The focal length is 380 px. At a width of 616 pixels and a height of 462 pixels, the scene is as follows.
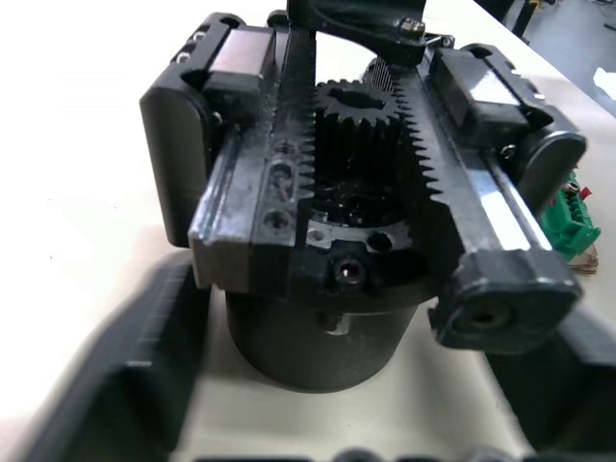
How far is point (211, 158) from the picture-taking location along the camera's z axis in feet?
0.19

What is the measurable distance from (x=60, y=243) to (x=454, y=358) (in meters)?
0.12

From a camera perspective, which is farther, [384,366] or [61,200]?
[61,200]

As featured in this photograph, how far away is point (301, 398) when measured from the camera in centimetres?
8.9

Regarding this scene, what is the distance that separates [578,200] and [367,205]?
10.5 cm

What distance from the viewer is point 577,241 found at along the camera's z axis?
0.401 ft

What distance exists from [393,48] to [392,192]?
1.12 inches

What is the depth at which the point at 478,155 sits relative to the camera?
57mm

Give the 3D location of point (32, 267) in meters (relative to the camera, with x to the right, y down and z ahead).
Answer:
(-0.080, 0.011, 0.109)

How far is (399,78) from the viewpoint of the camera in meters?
0.07

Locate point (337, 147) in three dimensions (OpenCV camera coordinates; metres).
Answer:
(0.005, -0.015, 0.071)

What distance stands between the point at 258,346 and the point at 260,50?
0.06 m

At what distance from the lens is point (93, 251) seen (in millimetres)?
116

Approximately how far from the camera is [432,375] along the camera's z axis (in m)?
0.10

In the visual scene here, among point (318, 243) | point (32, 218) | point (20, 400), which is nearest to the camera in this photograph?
point (318, 243)

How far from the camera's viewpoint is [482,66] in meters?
0.07

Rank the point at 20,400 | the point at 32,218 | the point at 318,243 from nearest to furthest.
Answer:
1. the point at 318,243
2. the point at 20,400
3. the point at 32,218

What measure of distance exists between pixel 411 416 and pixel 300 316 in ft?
0.15

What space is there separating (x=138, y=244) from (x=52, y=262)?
2.4 centimetres

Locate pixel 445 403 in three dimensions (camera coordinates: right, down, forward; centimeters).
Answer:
(3.3, 4.2, 9.2)

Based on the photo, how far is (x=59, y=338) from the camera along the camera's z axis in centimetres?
9.4

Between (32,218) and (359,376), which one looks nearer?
(359,376)
